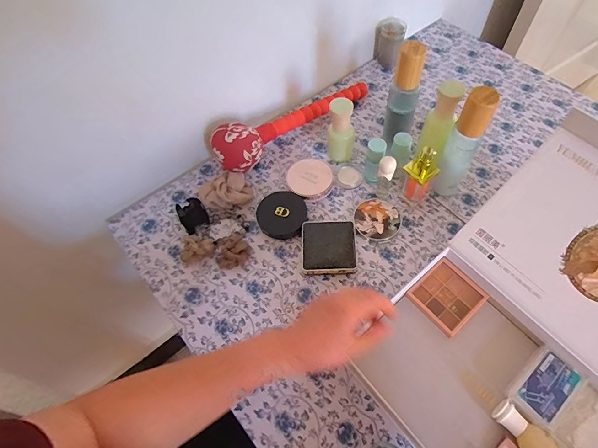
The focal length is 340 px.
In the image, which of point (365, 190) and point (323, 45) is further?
point (323, 45)

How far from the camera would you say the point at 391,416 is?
380 mm

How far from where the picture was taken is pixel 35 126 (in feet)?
1.305

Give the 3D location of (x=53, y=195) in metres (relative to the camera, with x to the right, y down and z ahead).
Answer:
(-0.330, -0.038, 0.508)

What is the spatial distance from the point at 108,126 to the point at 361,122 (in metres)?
0.385

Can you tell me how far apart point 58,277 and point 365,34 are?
71.2 centimetres

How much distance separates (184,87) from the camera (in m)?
0.513

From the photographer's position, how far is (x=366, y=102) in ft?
2.068

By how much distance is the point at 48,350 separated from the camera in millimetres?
747

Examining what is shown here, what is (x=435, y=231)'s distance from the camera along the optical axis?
1.589 feet

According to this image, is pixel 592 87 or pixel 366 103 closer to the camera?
pixel 366 103

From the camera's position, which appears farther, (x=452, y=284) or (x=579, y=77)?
(x=579, y=77)

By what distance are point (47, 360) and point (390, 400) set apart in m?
0.714

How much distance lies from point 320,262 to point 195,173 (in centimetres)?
26.3

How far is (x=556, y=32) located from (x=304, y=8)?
0.839 metres

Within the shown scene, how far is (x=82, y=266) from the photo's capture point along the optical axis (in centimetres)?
65.8

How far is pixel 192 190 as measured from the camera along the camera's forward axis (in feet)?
1.838

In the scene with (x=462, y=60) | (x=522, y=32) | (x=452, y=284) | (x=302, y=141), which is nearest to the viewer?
(x=452, y=284)

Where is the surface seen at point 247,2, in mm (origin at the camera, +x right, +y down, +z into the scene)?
(-67, -303, 476)

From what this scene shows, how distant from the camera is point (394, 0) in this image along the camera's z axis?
635 millimetres

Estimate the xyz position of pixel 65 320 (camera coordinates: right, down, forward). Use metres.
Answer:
(-0.452, 0.189, 0.727)

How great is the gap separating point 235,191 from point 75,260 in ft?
1.104

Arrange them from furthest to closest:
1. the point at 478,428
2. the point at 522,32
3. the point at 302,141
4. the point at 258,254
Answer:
the point at 522,32 → the point at 302,141 → the point at 258,254 → the point at 478,428
